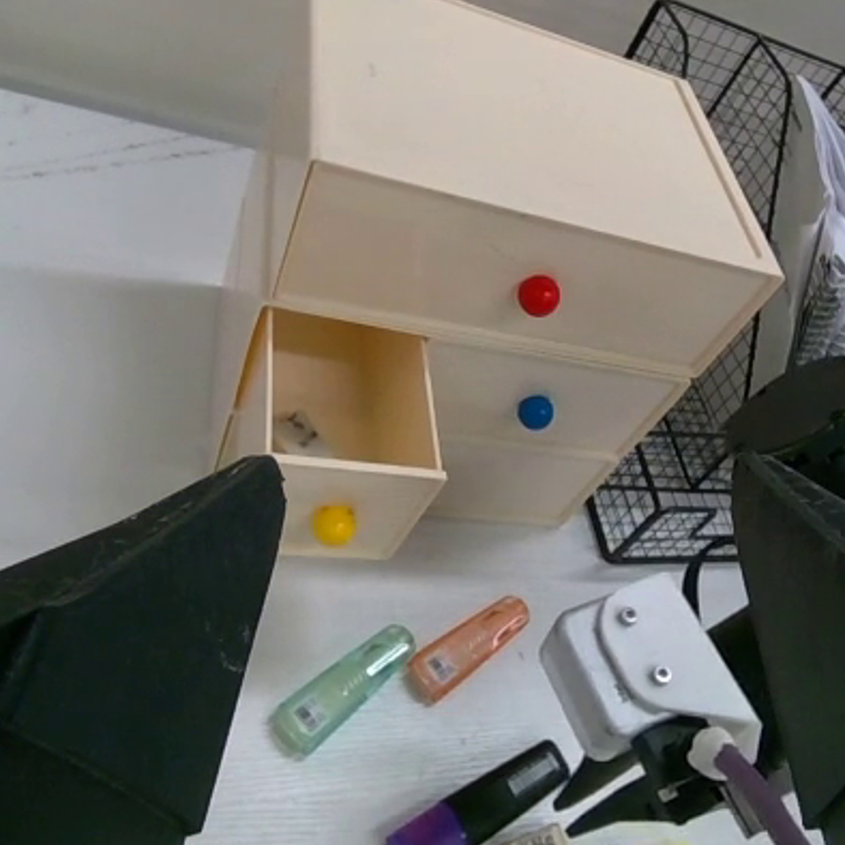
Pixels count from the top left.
[request] To stack the blue knob at (535, 410) on top of the yellow knob at (335, 520), which way across the picture must the blue knob at (535, 410) be moved, left or right?
A) left
B) right
[reply] A) left
[request] Suppose the yellow knob at (335, 520) leans over sideways onto the red knob at (539, 292). Which side of the yellow knob at (335, 520) should be propped, left or right, camera's view?
A) right
B) left
[reply] A) right
